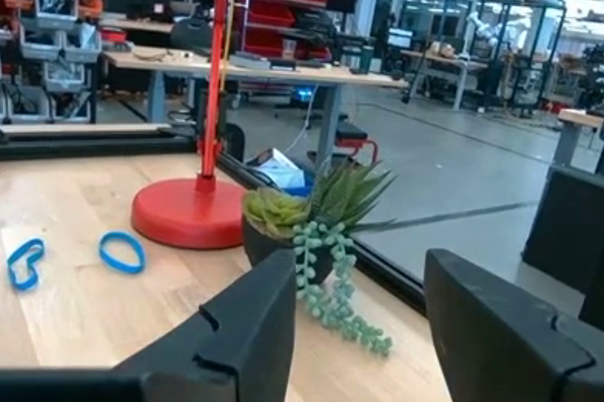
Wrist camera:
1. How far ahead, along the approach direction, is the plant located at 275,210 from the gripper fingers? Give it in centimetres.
around 31.0 centimetres
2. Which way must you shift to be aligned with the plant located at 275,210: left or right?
left
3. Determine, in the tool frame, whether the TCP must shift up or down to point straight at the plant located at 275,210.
down
